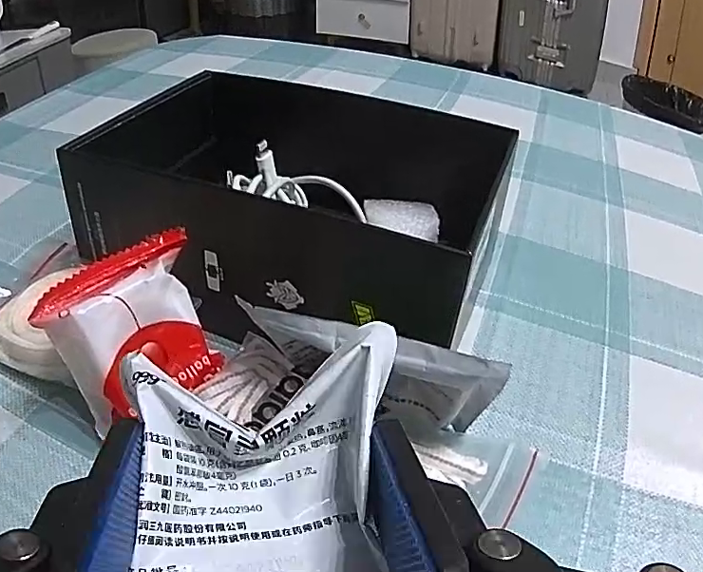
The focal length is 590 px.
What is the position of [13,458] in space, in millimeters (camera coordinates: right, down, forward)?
(-122, 64, 182)

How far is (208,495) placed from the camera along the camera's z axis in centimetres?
11.2

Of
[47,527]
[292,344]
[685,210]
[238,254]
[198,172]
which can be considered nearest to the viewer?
[47,527]

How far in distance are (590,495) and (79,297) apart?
19.4 cm

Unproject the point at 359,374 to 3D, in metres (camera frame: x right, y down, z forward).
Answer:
(0.002, 0.019, 0.123)

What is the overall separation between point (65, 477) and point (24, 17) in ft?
9.87

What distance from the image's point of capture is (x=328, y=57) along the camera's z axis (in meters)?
0.58

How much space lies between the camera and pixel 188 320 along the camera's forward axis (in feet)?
0.65

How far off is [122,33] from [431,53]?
1.03 meters

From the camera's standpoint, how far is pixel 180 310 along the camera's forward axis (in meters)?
0.20

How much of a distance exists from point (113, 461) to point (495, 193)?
0.17 m

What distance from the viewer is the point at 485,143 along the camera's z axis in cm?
26.8

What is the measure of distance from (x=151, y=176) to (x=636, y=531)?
0.736ft

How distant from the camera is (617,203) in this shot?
0.37 metres

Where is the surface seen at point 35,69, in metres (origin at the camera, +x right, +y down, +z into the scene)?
(-0.613, -0.439, 0.981)

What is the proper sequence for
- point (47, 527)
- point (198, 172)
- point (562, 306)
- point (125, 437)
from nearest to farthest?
point (47, 527), point (125, 437), point (562, 306), point (198, 172)

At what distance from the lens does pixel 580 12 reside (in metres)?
1.60

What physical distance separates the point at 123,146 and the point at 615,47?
2.33 meters

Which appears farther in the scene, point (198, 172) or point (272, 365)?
point (198, 172)

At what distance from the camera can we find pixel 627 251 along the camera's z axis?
32.6 centimetres

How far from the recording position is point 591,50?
1.67 metres

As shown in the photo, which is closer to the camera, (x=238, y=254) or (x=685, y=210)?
(x=238, y=254)

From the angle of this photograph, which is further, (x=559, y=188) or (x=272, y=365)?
(x=559, y=188)
